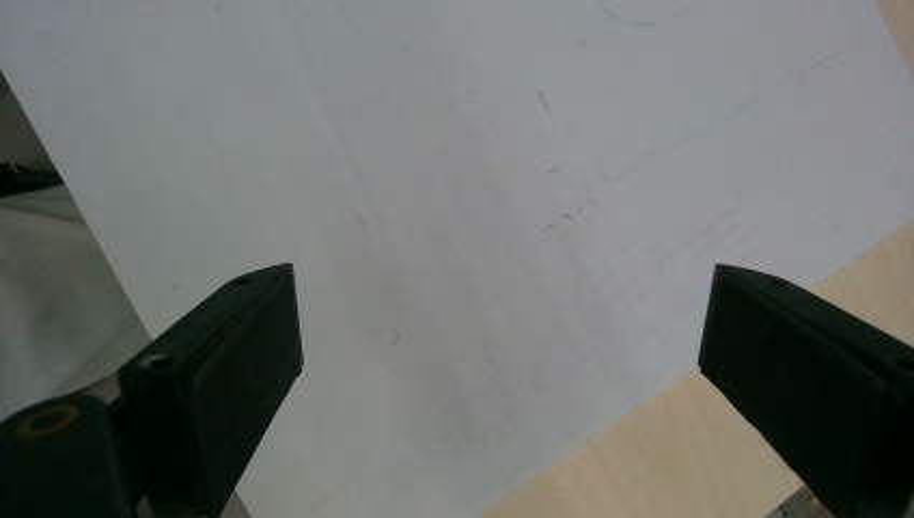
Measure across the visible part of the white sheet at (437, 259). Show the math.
Actual span ≈ 43.3 cm
Endpoints: (108, 259), (848, 259)
Apparent span = 848 - 108 = 740 px
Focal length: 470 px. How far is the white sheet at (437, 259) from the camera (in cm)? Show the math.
Depth = focal length × actual span / apparent span = 470 × 43.3 / 740 = 27.5 cm
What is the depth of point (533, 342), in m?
0.260
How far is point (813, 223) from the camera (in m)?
0.304
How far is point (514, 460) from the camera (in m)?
0.253
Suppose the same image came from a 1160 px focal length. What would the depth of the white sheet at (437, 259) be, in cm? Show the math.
Depth = focal length × actual span / apparent span = 1160 × 43.3 / 740 = 67.9 cm
